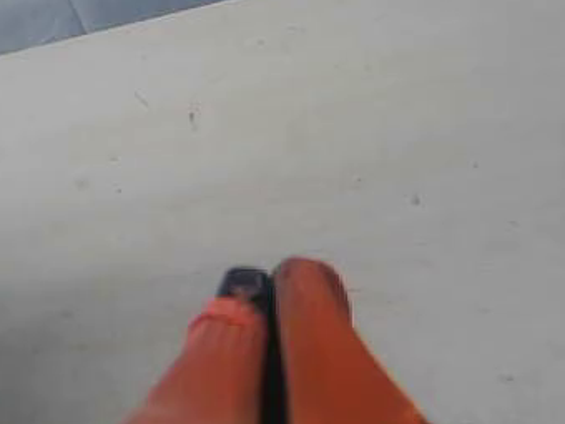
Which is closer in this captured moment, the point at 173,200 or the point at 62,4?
the point at 173,200

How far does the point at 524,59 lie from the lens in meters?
0.511

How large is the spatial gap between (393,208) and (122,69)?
30.0 centimetres

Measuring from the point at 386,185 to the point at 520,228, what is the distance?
0.260ft

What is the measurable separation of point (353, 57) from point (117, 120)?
173mm

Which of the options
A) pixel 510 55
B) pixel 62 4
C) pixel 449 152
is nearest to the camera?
pixel 449 152

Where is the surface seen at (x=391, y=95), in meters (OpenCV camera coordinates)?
(0.069, -0.073, 0.514)

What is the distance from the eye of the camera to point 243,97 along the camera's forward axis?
55.7 cm

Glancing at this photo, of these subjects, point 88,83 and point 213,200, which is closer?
point 213,200

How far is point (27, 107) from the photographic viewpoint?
0.627 m

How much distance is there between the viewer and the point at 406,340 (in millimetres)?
363

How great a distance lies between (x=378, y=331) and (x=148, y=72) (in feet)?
1.093

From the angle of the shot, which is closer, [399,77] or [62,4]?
[399,77]

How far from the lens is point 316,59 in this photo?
576 mm

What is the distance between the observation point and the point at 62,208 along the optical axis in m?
0.505

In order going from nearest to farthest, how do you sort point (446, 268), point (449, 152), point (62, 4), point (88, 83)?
point (446, 268)
point (449, 152)
point (88, 83)
point (62, 4)

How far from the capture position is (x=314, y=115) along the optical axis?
1.701 feet

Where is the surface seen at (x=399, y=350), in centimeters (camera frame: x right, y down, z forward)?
(5.0, 5.8, 36.0)

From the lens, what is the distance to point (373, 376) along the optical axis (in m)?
0.089

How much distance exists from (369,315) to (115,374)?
0.393 feet

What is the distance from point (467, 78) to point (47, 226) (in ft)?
0.896

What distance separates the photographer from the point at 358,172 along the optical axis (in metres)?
0.462

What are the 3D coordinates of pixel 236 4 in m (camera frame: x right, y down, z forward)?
(-0.039, -0.178, 0.687)
